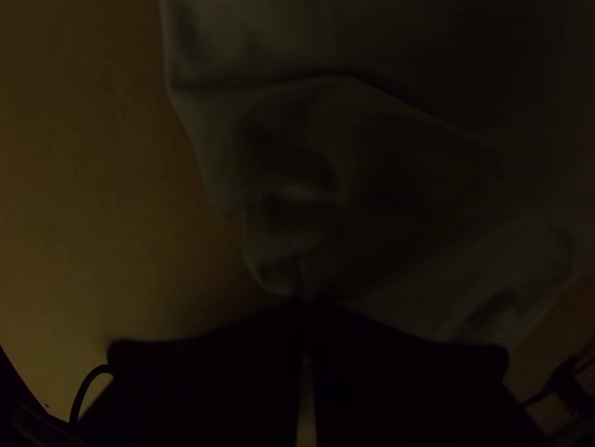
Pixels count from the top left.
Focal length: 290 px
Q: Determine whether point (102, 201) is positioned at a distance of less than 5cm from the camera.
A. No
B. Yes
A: A. No
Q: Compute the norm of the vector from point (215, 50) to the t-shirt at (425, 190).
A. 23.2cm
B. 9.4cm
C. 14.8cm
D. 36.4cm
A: B. 9.4cm
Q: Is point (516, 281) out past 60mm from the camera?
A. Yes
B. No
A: A. Yes
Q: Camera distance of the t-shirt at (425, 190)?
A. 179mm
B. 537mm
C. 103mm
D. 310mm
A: C. 103mm
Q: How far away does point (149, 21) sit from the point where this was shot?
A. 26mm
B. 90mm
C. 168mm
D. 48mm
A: B. 90mm
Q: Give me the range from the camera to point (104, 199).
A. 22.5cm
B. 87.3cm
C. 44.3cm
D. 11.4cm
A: D. 11.4cm
